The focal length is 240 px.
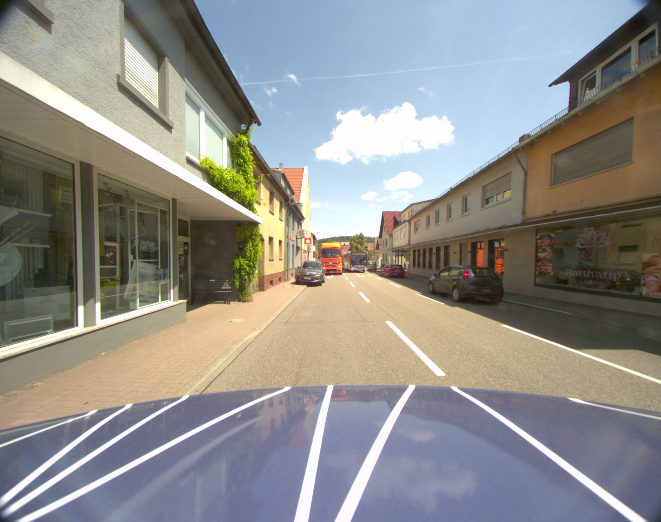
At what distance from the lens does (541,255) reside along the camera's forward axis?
9876mm

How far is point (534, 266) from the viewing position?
10208mm

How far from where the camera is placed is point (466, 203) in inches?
656

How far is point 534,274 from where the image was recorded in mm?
10201

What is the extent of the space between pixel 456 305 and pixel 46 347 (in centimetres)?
1074

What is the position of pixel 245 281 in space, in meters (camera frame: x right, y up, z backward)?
(-3.10, -0.77, -8.83)

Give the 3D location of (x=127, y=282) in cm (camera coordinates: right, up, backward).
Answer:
(-408, -43, -485)

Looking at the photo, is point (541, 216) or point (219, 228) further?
point (541, 216)

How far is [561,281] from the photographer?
31.1 ft

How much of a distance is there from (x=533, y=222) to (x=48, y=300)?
575 inches

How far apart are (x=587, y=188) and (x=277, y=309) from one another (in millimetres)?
11404

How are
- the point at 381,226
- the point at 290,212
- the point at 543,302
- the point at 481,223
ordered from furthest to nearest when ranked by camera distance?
the point at 381,226 → the point at 290,212 → the point at 481,223 → the point at 543,302

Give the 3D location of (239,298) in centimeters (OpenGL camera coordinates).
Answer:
(-336, -139, -894)

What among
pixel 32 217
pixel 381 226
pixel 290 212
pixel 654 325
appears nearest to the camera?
pixel 32 217

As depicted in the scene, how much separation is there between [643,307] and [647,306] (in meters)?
0.11

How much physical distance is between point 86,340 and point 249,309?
4.93 metres

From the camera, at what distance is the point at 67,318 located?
3.33 m

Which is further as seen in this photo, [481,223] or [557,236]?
[481,223]

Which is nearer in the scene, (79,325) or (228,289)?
(79,325)

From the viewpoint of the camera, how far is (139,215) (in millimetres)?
5139

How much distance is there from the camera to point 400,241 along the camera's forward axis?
35.3 m

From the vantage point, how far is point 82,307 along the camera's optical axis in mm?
3505

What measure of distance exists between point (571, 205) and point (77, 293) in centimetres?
1364
